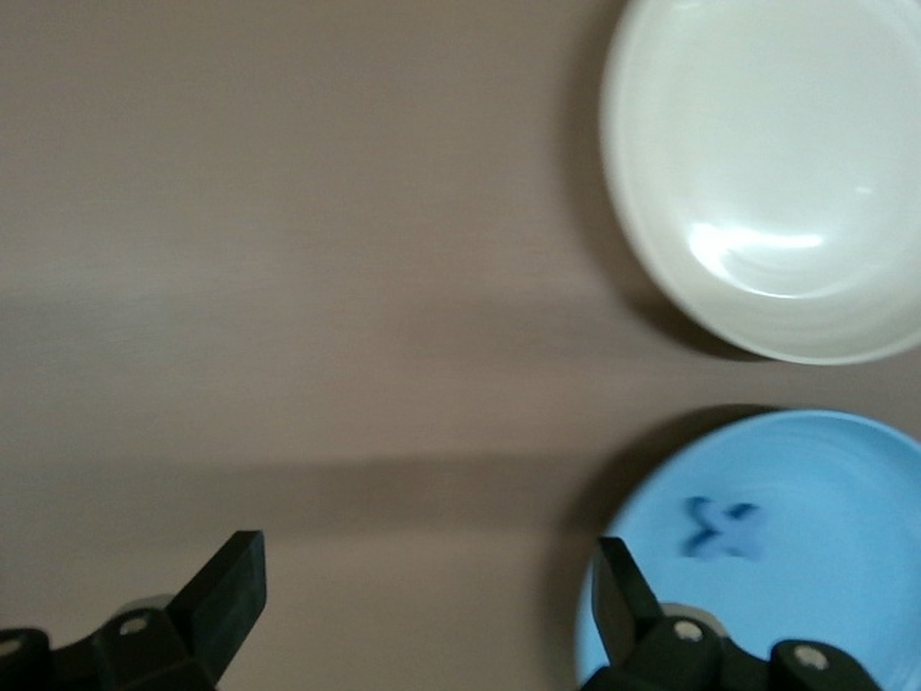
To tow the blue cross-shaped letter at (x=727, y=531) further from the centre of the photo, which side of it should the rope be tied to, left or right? right
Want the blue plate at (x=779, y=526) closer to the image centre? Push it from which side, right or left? right
